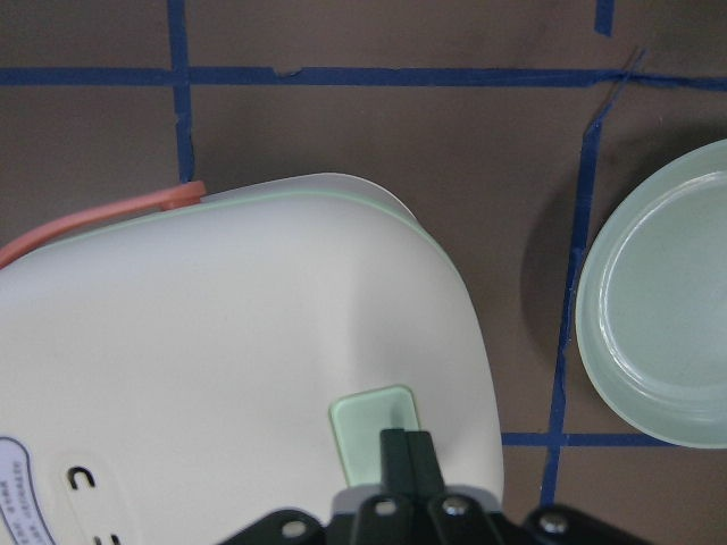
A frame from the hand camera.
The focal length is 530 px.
Along the camera's viewing axis, the spot at pixel (685, 254) is 33 cm out.
From where the picture was taken, the spot at pixel (293, 196) is about 17 cm away.
Seen from the camera, the spot at pixel (602, 111) lies at a depth of 31 cm.
The spot at pixel (516, 91) is at a depth of 31 cm.
In camera coordinates, the spot at pixel (705, 305) has a depth of 33 cm.
The spot at pixel (404, 286) is at a depth of 16 cm.
